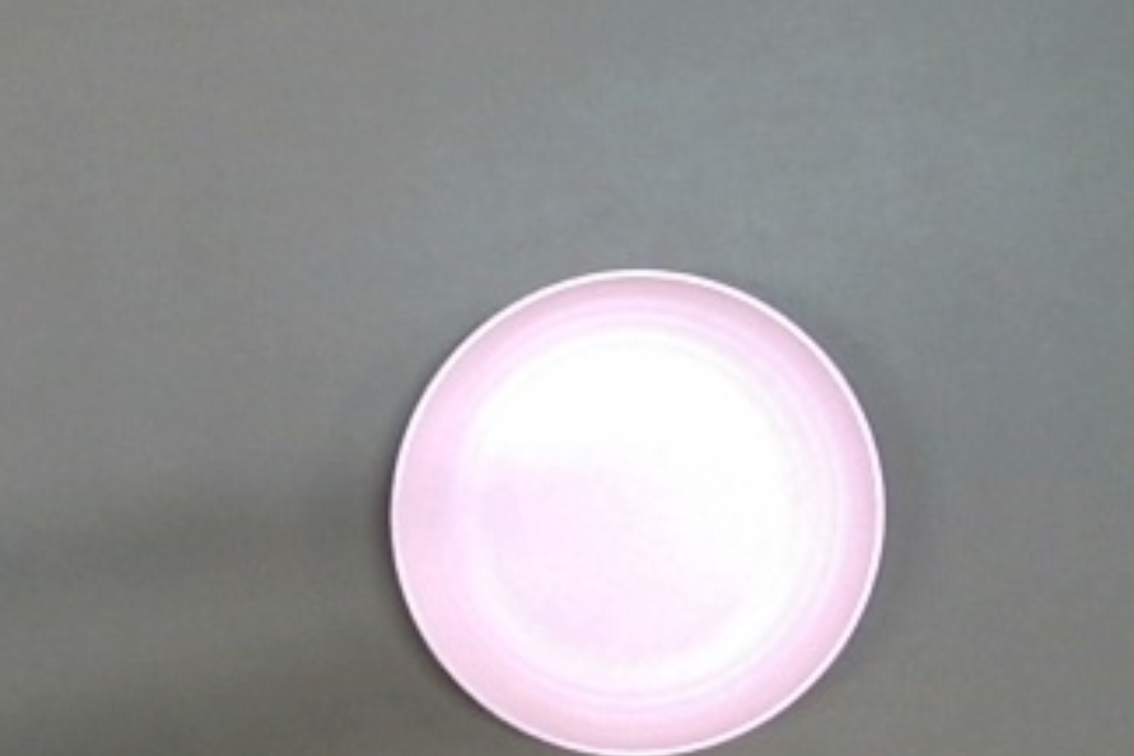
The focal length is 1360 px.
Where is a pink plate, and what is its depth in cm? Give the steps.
Location: (635, 495)
Edge pixels: (393, 512), (883, 512)
Apparent span = 883 - 393 = 490 px
Actual span ≈ 19.8 cm
Depth = focal length · actual span / apparent span = 1360 · 19.8 / 490 = 55.0 cm
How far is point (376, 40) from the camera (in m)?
0.56
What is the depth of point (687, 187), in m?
0.56
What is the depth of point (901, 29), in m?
0.55
